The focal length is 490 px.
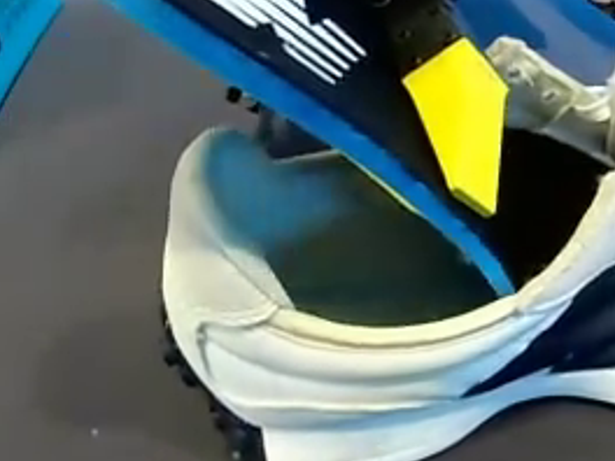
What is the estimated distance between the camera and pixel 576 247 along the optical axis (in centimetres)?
10.9

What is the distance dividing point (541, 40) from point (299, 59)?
0.40 m

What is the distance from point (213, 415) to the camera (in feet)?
0.64

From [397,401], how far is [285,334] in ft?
0.13

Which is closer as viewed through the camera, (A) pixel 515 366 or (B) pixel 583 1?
(A) pixel 515 366

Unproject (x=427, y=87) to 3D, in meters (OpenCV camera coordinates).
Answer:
(0.028, -0.036, 0.115)

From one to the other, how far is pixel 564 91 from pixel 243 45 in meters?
0.12

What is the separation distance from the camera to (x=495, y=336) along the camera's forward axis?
116 millimetres

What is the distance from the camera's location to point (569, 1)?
0.46m

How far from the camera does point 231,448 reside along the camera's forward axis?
0.18 meters

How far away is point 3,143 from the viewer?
36.6cm

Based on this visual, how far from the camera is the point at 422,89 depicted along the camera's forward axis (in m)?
0.12

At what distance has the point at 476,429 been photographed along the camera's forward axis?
0.18 meters

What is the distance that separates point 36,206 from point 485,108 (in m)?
0.30

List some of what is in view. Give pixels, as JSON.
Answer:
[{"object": "shoe", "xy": [453, 320]}]

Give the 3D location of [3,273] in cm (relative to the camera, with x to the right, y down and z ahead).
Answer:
(-19.1, 1.8, 26.5)

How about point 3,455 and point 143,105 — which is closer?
point 3,455

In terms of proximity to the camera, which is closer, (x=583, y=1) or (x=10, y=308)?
(x=10, y=308)
